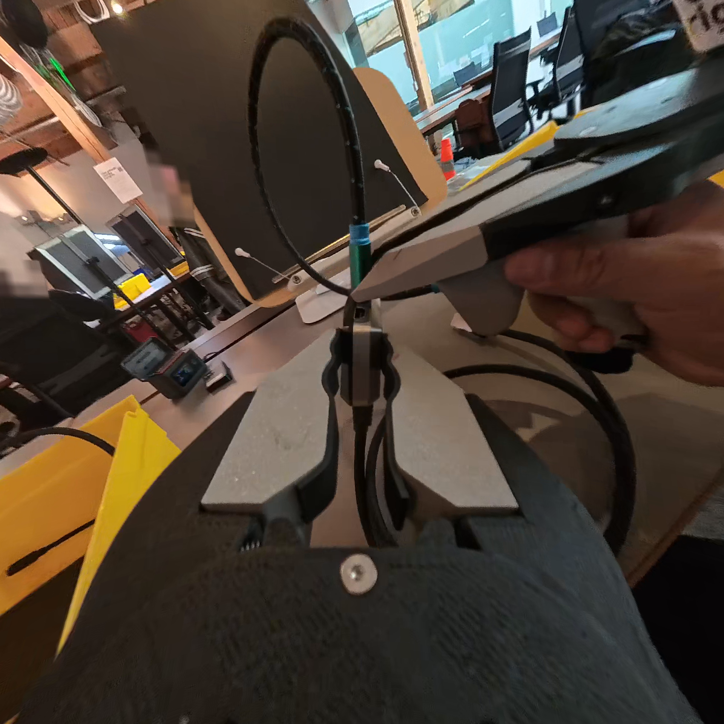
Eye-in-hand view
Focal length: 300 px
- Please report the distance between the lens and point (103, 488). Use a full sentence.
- The camera's distance to point (103, 488) comes out to 0.31 m.
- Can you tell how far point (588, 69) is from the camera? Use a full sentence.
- Point (588, 69) appears at a camera distance of 1.54 m.
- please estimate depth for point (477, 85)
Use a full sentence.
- The z-distance from the camera to point (477, 85) is 3.01 m.
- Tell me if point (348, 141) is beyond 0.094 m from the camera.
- Yes.
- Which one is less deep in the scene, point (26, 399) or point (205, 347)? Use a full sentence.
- Of point (26, 399) and point (205, 347), the camera is closer to point (205, 347).
